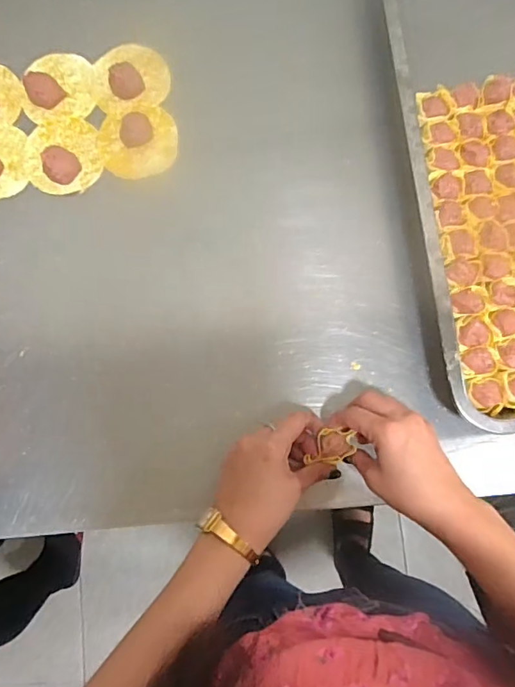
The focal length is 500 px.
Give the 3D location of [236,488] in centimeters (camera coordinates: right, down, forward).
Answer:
(-1.7, 11.7, 39.8)

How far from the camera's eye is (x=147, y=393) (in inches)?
19.12

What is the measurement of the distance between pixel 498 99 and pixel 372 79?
148 millimetres

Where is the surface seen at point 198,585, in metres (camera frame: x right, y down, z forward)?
(-0.043, 0.176, 0.354)

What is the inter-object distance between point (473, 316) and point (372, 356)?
0.096m

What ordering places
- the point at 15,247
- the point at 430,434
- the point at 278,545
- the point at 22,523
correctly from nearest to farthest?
the point at 430,434 → the point at 22,523 → the point at 15,247 → the point at 278,545

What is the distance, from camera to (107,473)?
470 millimetres

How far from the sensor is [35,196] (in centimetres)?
52.3

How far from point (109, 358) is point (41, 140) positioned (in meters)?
0.244

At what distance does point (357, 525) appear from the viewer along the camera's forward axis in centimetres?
118.0

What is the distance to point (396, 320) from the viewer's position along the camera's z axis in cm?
50.8

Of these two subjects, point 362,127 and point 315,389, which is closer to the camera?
point 315,389

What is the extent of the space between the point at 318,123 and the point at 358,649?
1.760ft

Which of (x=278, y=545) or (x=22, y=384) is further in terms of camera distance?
(x=278, y=545)

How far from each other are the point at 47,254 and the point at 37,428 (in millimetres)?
175

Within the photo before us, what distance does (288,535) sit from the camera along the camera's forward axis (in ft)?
3.977

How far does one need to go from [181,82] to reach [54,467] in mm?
467

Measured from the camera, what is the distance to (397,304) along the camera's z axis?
0.513 metres

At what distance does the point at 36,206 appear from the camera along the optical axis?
52.1 centimetres

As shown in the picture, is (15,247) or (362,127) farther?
(362,127)

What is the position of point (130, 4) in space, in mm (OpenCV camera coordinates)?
(-147, -390, 605)

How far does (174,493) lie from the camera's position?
460mm

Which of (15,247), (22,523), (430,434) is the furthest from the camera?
(15,247)
